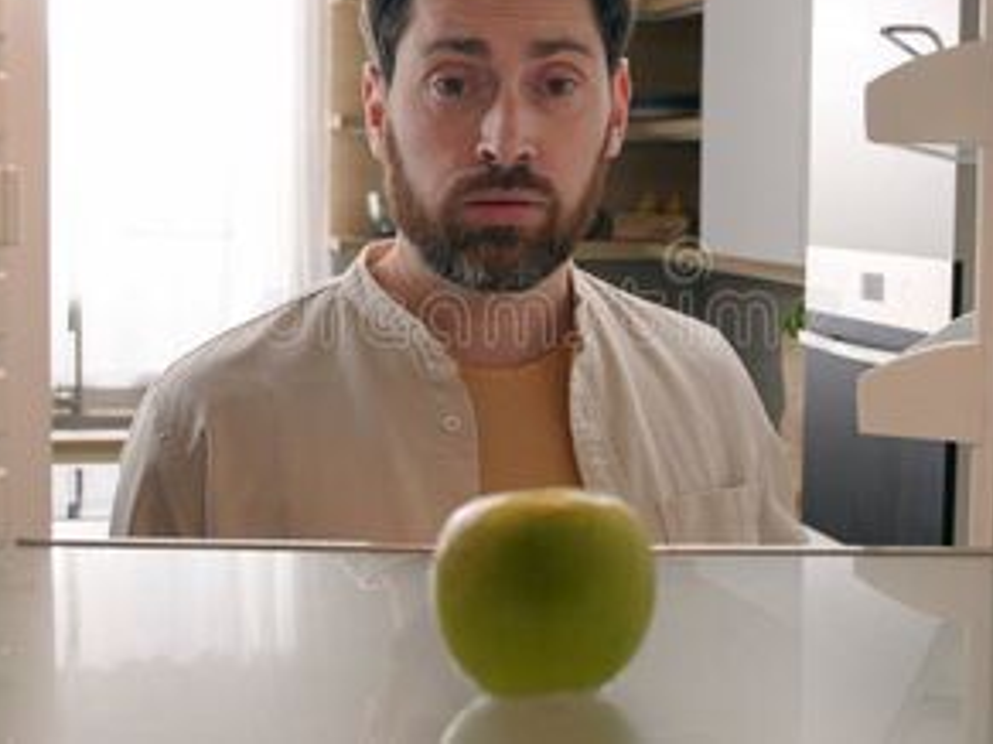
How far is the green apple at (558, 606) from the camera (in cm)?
52.1
